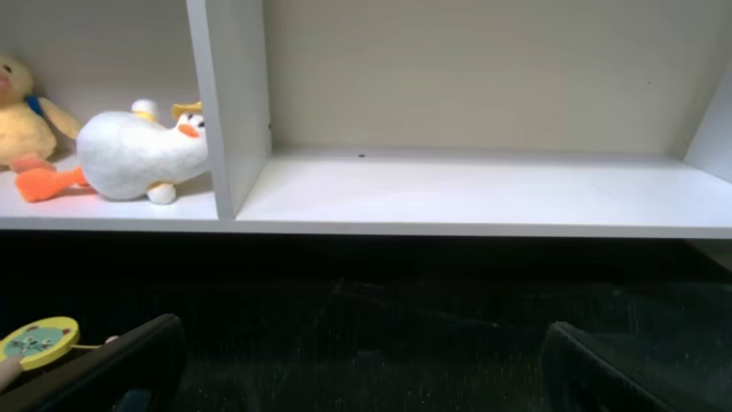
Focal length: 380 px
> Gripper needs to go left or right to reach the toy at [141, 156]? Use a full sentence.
In the photo, the toy at [141, 156] is found to the left of the gripper.
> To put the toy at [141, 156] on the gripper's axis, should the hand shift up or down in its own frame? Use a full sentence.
In the tool frame, the vertical direction toward the toy at [141, 156] is down.
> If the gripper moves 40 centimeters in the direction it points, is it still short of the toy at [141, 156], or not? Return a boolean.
False
